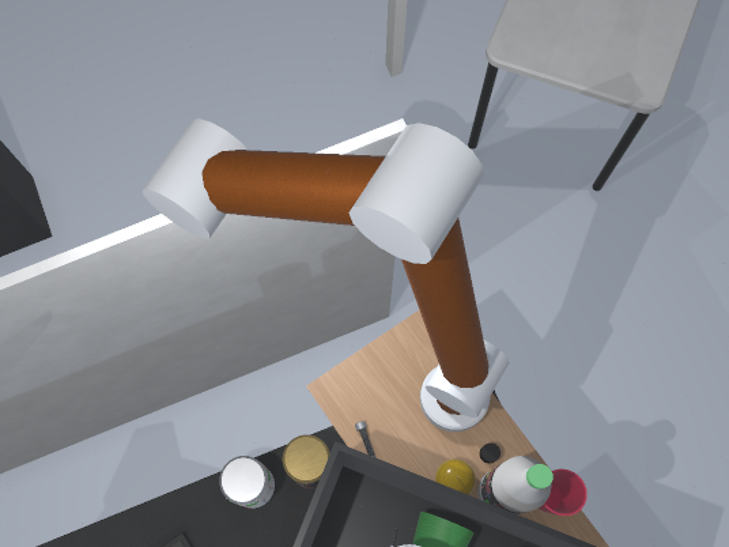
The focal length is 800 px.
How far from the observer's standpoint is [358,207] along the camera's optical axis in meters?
0.71

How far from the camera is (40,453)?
2.12 metres

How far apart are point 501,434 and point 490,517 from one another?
0.643 feet

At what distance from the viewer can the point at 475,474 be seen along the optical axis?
1.31 meters

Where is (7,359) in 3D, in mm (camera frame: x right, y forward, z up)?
(-669, 1458, -161)

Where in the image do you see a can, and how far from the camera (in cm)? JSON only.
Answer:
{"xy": [246, 482], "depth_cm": 119.7}

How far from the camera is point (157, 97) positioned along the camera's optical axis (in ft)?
8.31

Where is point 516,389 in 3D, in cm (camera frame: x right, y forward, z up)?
(41.4, 222.5, -31.9)

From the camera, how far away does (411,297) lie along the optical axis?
2314 millimetres

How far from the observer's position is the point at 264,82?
2.55 m

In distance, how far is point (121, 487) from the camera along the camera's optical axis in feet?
7.00

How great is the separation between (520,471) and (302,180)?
21.64 inches

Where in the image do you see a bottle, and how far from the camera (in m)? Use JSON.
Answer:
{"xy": [517, 485], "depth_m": 1.077}

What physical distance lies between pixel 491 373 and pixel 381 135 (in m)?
0.42

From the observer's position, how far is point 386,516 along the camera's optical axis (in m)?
1.28

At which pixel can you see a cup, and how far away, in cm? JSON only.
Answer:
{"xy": [565, 494], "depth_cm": 127.7}

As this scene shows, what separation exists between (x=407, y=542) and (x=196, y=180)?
0.74 meters
